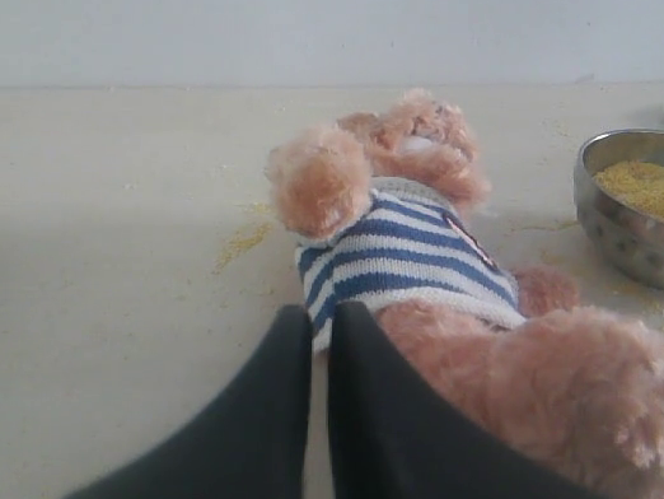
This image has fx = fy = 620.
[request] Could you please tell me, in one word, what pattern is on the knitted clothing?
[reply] Stripes
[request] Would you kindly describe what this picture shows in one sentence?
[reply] A fluffy pinkish-brown stuffed bear in a blue and white top lies on a pale surface in front of a dark gripper, with a metal bowl of yellow grains to the right and some grains scattered around.
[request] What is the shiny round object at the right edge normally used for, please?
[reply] It is a bowl, normally used for holding food or other contents.
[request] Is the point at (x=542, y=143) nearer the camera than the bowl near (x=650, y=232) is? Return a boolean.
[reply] false
